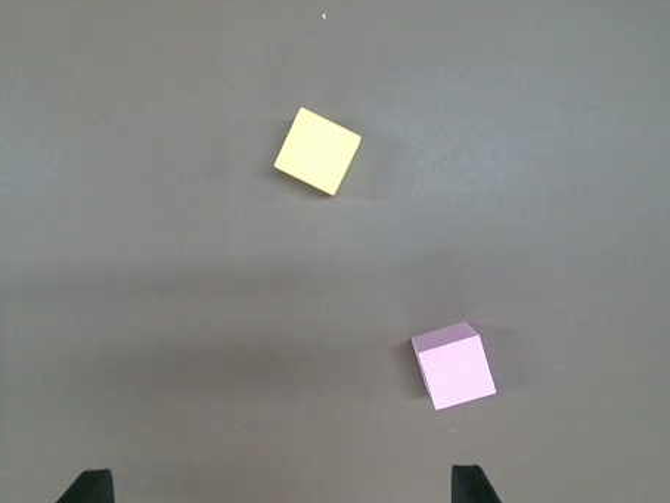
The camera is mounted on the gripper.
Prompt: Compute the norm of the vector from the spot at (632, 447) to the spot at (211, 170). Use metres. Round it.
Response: about 0.53 metres

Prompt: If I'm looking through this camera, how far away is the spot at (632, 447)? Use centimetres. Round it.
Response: about 61 centimetres

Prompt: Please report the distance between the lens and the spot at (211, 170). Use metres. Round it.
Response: about 0.59 metres

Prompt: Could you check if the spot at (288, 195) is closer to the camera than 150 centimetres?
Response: yes

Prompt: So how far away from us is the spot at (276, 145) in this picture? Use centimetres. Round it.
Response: about 59 centimetres

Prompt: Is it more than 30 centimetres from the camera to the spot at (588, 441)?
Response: yes

